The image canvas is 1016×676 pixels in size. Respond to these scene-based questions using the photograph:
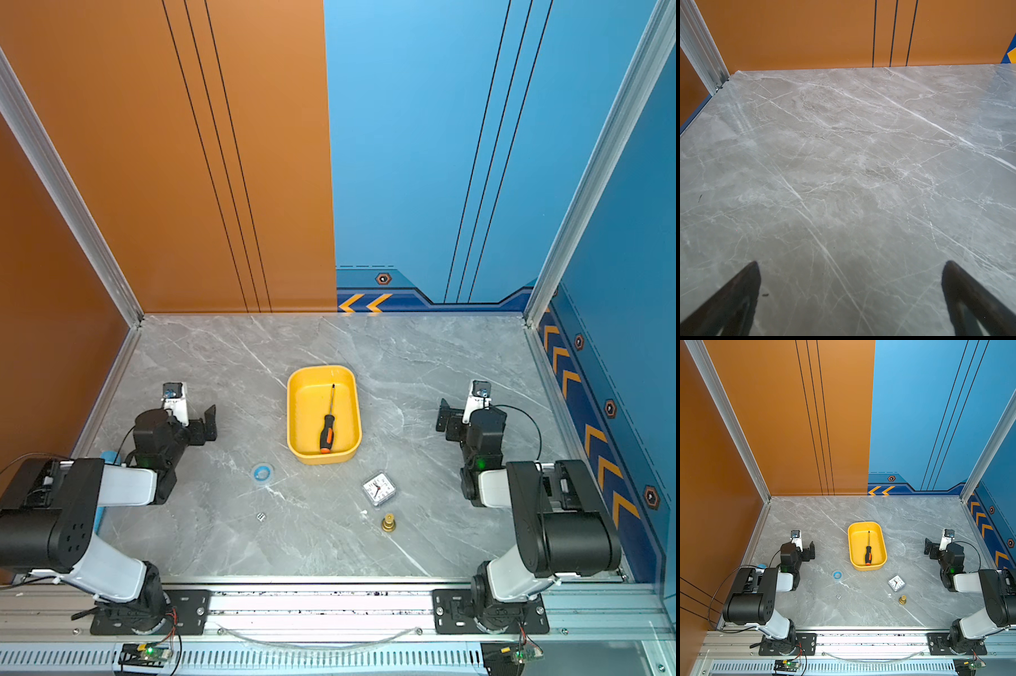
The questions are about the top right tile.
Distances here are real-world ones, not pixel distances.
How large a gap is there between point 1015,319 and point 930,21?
431mm

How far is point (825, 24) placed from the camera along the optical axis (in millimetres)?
355

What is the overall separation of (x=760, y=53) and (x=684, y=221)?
0.34 metres

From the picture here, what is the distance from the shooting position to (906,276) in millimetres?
147

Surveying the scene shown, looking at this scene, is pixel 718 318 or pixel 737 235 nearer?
pixel 718 318

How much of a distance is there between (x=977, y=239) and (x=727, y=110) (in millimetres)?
366

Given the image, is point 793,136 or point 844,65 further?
point 844,65

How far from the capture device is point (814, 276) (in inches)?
5.94

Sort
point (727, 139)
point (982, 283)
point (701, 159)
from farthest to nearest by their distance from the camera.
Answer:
point (727, 139)
point (701, 159)
point (982, 283)

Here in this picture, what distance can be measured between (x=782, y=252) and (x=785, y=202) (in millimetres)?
47

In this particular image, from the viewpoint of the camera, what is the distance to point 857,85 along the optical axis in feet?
1.09

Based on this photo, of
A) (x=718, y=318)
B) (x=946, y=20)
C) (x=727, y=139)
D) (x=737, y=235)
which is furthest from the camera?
(x=946, y=20)

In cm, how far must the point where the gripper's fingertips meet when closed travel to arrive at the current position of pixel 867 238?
7.4

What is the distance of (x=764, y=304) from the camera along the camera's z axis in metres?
0.14

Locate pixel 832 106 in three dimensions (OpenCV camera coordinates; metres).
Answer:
(-0.024, -0.091, 0.296)

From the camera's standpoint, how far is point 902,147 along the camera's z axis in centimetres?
23.3

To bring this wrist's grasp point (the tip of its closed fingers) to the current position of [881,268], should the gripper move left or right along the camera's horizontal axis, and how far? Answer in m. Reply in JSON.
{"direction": "right", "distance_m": 0.024}

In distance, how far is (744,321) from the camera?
8.2cm

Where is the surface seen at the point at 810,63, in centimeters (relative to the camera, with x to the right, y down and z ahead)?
(-8.0, -21.0, 40.6)

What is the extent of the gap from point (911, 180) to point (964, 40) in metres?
0.34

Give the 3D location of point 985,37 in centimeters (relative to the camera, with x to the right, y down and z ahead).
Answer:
(27.6, -24.4, 36.2)

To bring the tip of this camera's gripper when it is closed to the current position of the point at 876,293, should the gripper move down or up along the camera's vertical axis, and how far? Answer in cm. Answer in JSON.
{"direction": "down", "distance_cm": 3.8}

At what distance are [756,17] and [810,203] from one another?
359 mm

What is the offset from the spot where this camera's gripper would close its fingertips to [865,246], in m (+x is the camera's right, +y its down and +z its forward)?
(0.013, 0.014, 0.068)

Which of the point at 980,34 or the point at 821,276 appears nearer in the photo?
the point at 821,276

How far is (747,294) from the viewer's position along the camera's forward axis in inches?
3.28

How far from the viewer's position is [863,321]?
0.13 metres
